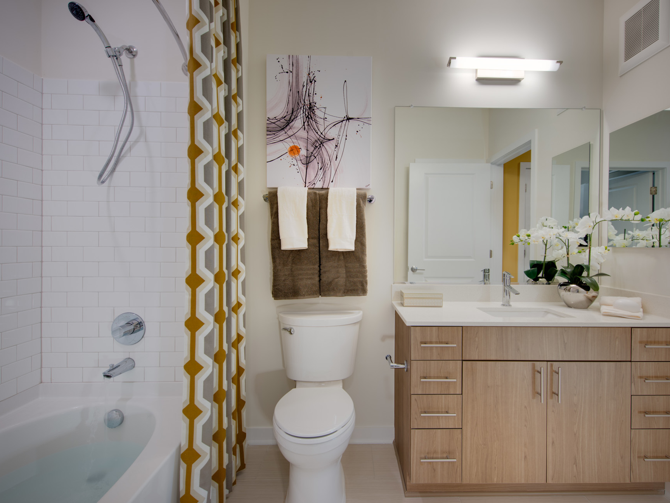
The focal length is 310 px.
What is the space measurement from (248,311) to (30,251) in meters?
1.00

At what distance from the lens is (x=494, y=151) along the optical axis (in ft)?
5.86

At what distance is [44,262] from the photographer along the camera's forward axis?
4.69ft

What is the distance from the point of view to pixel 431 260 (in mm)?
1804

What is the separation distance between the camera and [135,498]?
86 centimetres

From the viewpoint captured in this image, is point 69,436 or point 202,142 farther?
point 69,436

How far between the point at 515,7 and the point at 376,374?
2.26 metres

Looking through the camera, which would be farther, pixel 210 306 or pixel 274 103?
pixel 274 103

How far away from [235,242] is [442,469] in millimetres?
1365

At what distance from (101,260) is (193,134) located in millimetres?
854

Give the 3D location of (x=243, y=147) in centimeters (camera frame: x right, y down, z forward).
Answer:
(-46, -53, 159)

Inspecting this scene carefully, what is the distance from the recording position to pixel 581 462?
4.37ft

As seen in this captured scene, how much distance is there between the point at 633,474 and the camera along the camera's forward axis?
4.35 ft

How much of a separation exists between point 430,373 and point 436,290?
56cm

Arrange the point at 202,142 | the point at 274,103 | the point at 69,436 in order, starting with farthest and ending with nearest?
1. the point at 274,103
2. the point at 69,436
3. the point at 202,142

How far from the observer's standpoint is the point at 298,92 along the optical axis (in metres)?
1.75

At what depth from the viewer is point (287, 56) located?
175cm

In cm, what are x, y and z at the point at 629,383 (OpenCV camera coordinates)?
(127, 57, 133)

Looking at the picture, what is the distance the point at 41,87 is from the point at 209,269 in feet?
3.99

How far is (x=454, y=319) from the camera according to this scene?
137 cm

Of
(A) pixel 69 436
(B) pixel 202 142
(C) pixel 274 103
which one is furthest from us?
(C) pixel 274 103

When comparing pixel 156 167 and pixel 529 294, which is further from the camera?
pixel 529 294

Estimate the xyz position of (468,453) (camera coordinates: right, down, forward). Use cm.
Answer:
(58, 88, 134)
